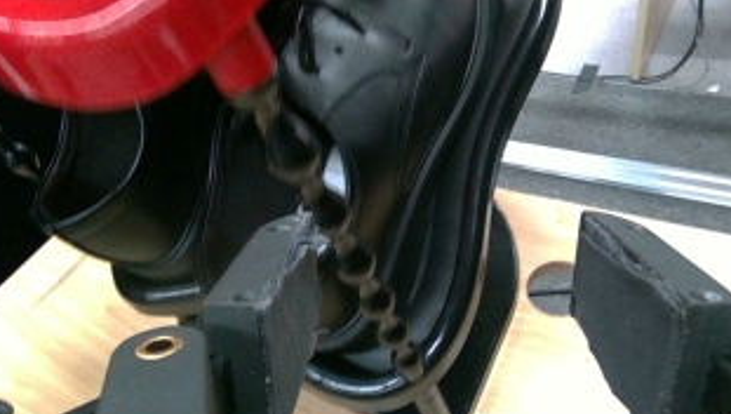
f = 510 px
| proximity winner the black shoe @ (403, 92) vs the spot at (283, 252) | the spot at (283, 252) |
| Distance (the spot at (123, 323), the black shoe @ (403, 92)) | 387 mm |
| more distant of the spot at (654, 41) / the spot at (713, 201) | the spot at (654, 41) |
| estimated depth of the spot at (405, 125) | 247 mm |
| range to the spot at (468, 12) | 276 mm |
